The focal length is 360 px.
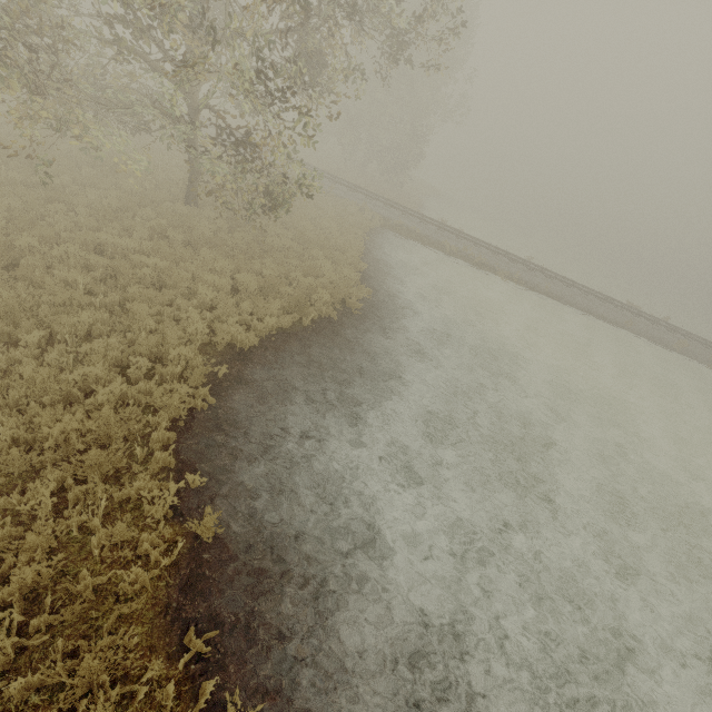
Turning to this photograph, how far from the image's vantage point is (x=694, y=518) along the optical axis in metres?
10.6

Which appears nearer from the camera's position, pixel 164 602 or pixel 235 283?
pixel 164 602

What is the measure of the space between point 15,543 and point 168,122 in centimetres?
1185

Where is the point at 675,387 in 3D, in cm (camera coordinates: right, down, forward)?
(1838, 182, 2045)

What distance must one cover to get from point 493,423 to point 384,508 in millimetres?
5127

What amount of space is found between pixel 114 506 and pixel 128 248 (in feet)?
25.4

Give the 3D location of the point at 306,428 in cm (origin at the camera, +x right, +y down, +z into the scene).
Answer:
(-107, 157, 767)

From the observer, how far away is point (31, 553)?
4.22 metres

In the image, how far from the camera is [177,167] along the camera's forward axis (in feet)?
55.9

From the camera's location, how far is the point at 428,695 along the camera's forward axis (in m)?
4.83

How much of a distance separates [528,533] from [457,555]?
7.08 ft

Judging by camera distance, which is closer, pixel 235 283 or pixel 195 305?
pixel 195 305

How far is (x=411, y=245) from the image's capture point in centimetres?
2252

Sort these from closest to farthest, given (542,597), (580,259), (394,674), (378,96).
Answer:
(394,674) → (542,597) → (378,96) → (580,259)

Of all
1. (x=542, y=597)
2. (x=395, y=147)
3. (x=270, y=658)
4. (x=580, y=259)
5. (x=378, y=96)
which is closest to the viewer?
(x=270, y=658)

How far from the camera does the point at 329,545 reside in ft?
19.4

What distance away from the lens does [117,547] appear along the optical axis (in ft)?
15.6

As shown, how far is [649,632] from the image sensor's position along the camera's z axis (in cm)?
697

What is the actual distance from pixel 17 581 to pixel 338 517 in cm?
424

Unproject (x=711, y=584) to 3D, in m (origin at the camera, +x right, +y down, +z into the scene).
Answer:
(8.64, 5.56, 8.66)

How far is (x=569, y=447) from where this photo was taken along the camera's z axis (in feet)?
36.2

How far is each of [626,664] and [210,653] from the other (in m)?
7.08

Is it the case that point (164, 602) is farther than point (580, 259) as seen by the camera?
No
